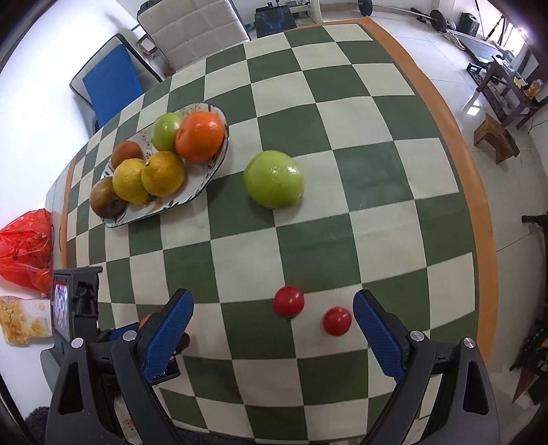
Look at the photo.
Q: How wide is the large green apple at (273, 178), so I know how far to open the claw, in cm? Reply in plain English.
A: Looks like 5.4 cm.
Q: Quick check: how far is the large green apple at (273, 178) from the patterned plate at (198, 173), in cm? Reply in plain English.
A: The distance is about 11.3 cm.
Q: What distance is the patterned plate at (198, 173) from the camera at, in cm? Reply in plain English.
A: Looks like 24.7 cm.
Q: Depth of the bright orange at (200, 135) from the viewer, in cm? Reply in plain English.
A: About 20.0 cm from the camera.
